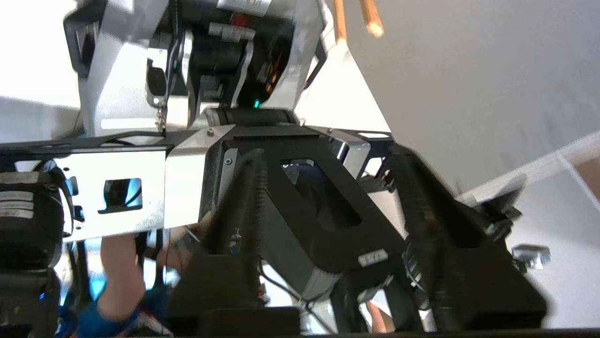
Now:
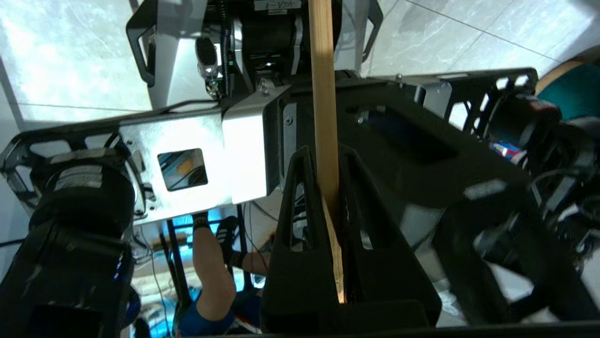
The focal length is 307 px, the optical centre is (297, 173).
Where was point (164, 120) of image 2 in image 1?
[108, 152]
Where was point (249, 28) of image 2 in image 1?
[199, 42]
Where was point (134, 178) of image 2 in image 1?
[66, 202]
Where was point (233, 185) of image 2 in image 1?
[167, 211]
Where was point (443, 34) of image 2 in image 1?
hidden
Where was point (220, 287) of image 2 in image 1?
[127, 285]
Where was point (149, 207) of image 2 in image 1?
[76, 227]
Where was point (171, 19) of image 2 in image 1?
[119, 23]
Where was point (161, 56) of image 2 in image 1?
[100, 53]
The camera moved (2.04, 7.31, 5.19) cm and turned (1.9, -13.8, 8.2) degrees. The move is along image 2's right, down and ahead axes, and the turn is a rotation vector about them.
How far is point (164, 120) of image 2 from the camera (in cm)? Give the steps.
Match in image 1: (108, 152)
Lens distortion: small
Without the rotation = (108, 152) rotated by (-1.9, 13.8, -8.2) degrees = (198, 183)
Shift in y = 183 − 120 = 63 px
Pixels from centre = 183 − 173 = 10 px
Depth = (focal length × move down − pixels from centre × move ahead) ÷ shift = (307 × 7.31 − 10 × 5.19) ÷ 63 = (2244.17 − 51.9) ÷ 63 = 2192.27 ÷ 63 = 34.8 cm
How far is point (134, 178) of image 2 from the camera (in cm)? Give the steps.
Match in image 1: (66, 202)
Lens distortion: small
Without the rotation = (66, 202) rotated by (-1.9, 13.8, -8.2) degrees = (171, 232)
Shift in y = 232 − 178 = 54 px
Pixels from centre = 232 − 173 = 59 px
Depth = (focal length × move down − pixels from centre × move ahead) ÷ shift = (307 × 7.31 − 59 × 5.19) ÷ 54 = (2244.17 − 306.21) ÷ 54 = 1937.96 ÷ 54 = 35.9 cm
